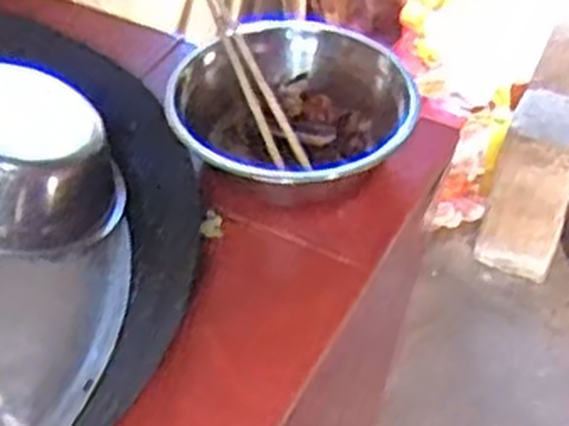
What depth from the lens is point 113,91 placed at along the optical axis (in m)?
0.894

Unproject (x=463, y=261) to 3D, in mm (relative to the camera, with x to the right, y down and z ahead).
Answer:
(351, 95, 1849)

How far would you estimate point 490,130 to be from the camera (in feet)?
6.261

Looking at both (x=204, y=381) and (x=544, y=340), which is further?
(x=544, y=340)

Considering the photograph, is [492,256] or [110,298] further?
[492,256]

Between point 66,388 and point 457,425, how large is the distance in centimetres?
99.5

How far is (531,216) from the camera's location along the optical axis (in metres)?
1.734

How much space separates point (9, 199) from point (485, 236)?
117.7cm

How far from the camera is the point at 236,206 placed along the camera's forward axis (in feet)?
2.592

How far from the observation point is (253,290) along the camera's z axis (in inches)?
29.99

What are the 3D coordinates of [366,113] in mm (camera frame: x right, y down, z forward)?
(75, -91, 861)

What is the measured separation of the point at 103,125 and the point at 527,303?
1.179 metres

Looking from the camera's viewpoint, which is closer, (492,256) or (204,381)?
(204,381)

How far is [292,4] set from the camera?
224.1 centimetres

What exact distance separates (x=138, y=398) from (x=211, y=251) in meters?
0.144

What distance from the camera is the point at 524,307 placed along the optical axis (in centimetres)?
179.7

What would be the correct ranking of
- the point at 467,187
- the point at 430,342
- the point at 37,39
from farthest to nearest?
1. the point at 467,187
2. the point at 430,342
3. the point at 37,39

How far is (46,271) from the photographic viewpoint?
764mm

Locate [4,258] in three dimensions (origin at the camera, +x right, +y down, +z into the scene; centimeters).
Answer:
(-21.9, 3.5, 74.6)

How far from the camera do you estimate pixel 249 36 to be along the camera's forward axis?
2.819ft

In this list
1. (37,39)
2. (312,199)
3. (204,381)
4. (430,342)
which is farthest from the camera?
(430,342)

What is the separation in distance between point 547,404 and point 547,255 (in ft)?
1.017

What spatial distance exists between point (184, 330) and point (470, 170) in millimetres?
1344
